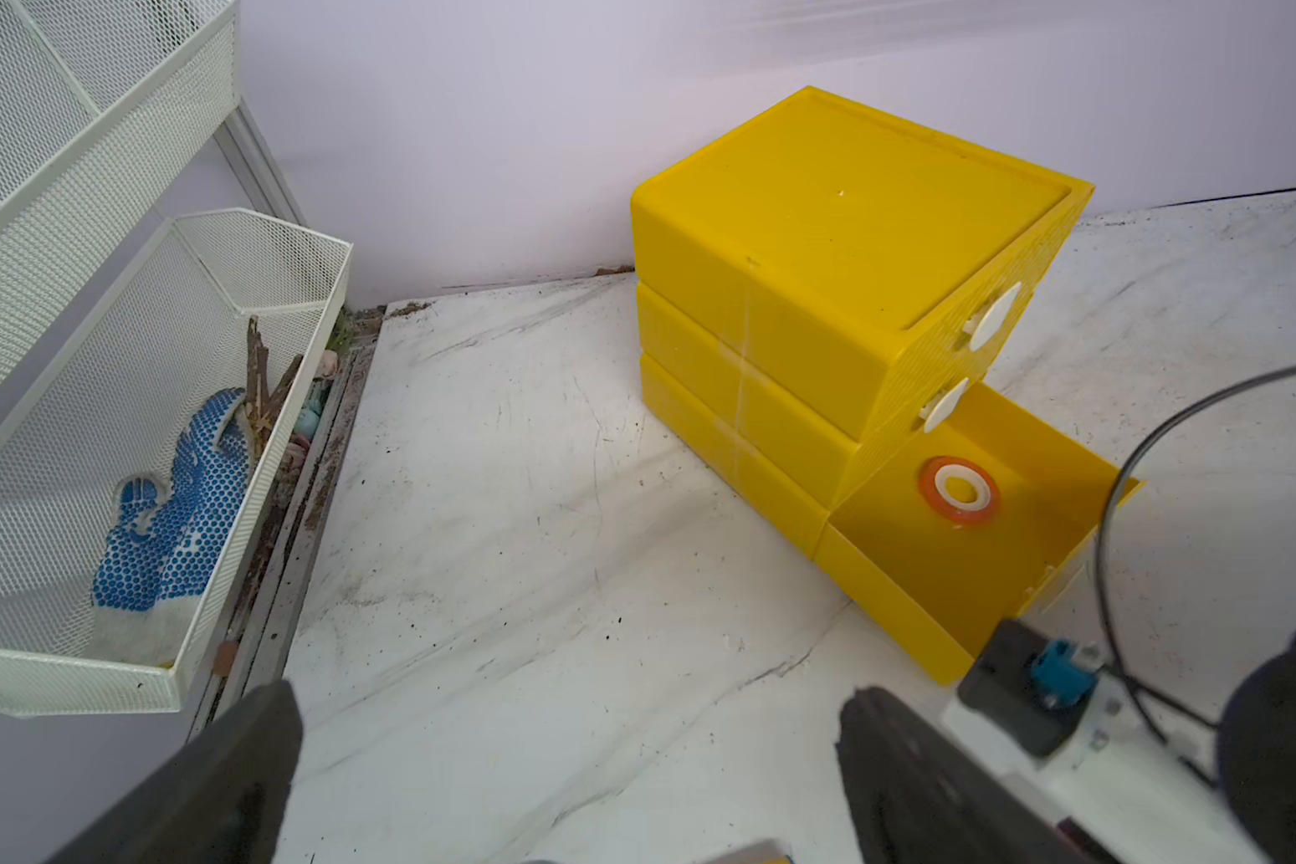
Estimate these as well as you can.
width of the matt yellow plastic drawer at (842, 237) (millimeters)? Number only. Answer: 221
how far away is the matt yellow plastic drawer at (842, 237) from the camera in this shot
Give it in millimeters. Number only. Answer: 332
